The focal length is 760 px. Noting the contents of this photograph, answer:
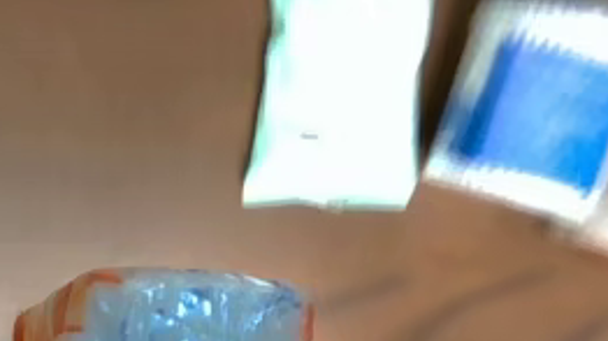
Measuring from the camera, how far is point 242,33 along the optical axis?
0.365m

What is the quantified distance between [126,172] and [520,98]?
0.584ft

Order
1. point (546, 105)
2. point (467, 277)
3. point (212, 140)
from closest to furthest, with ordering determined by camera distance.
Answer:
point (546, 105) → point (212, 140) → point (467, 277)

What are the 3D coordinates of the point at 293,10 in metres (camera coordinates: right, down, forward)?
(-0.006, -0.071, 0.346)

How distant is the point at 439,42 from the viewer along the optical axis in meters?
0.395

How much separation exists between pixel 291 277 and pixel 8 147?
0.153 meters

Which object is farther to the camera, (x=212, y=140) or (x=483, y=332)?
(x=483, y=332)

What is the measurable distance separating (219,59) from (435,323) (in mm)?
179

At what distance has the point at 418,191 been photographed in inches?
15.74

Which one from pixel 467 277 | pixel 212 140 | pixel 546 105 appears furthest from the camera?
pixel 467 277

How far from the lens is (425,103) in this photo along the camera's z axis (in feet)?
1.299

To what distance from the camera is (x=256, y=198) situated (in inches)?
14.75

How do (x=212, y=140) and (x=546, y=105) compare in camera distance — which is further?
(x=212, y=140)

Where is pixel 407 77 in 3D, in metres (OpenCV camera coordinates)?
(0.046, -0.042, 0.363)

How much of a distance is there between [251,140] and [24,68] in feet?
0.374

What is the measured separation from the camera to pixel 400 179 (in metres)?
0.378

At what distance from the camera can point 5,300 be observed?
1.121 ft

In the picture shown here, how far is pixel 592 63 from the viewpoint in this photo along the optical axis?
333mm

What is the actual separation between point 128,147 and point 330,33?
10.7cm

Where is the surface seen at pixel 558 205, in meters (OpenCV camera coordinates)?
(0.108, 0.016, 0.349)

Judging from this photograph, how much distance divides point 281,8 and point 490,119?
0.339 ft

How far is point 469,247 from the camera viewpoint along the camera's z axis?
0.411 metres
